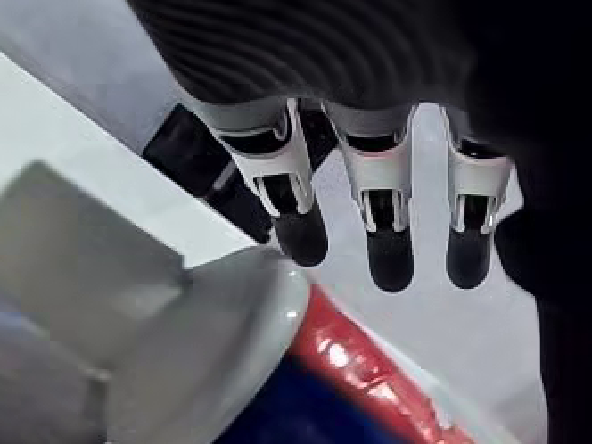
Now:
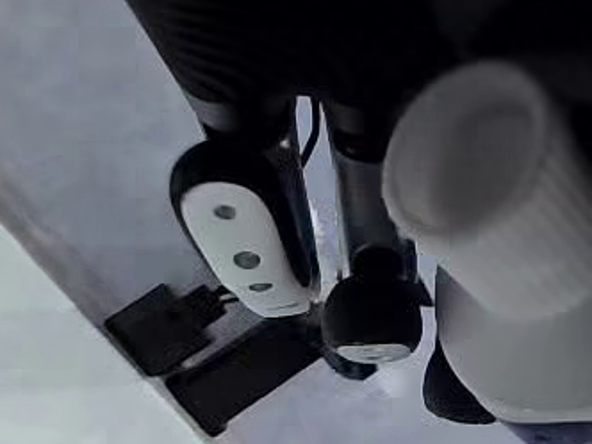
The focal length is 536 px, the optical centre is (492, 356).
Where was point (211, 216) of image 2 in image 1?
moved
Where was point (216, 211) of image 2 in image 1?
moved
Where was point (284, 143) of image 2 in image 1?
on the gripper
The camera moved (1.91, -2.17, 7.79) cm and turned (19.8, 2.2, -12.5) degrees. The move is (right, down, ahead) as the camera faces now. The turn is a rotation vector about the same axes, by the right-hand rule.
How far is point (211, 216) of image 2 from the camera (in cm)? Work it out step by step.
Match in image 1: it moved, so can't triangulate
Estimated depth ≈ 8.9 cm
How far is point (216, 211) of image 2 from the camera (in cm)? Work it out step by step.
Match in image 1: it moved, so can't triangulate
Estimated depth ≈ 8.9 cm
